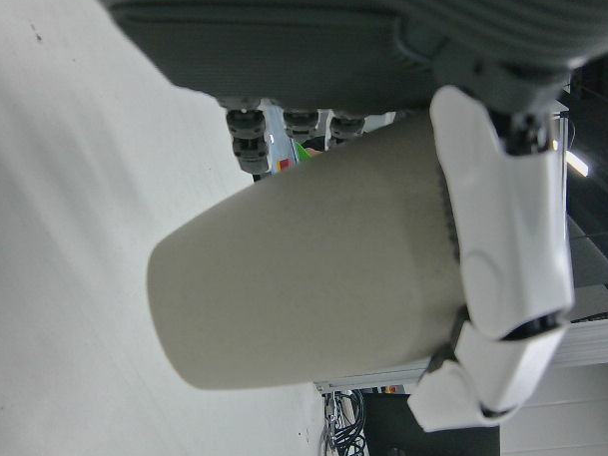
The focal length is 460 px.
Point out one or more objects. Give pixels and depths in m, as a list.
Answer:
- brown paper cup [299, 274]: 0.113 m

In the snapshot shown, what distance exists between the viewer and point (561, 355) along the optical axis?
2.004 ft

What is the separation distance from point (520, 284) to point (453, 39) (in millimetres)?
41

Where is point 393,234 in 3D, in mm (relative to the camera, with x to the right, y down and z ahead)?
(21, 2, 106)

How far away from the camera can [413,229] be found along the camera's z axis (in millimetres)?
105

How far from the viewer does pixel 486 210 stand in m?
0.078

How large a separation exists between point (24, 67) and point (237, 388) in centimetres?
20.5

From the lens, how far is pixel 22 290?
0.692ft

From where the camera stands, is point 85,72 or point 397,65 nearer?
point 397,65

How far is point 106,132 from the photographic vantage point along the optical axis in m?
0.296

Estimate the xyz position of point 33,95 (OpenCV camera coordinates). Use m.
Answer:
(-0.141, -0.069, 0.238)

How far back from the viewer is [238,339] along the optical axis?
0.404 feet

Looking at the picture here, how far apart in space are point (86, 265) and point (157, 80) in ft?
0.613

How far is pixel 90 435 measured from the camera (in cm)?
23.9

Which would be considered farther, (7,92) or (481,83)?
(7,92)

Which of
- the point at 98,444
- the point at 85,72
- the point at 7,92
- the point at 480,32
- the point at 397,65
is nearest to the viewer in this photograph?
the point at 480,32

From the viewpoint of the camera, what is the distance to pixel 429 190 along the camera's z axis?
0.104 metres

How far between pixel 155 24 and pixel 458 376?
0.090m
